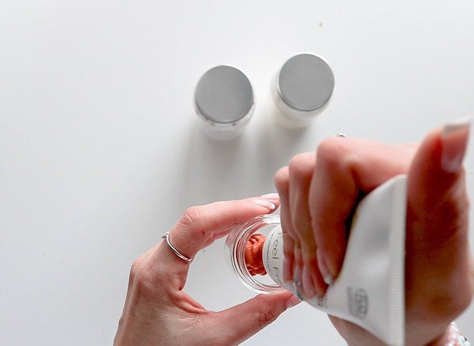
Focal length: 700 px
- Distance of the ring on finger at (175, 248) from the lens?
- It's roughly 38.4 cm from the lens.
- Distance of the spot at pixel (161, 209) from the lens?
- It's roughly 43.9 cm from the lens.
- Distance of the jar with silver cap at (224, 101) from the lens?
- It's roughly 40.4 cm from the lens.
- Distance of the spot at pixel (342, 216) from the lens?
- It's roughly 27.6 cm from the lens.
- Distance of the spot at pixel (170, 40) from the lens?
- It's roughly 44.6 cm from the lens.
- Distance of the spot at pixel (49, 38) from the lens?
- It's roughly 45.1 cm from the lens.
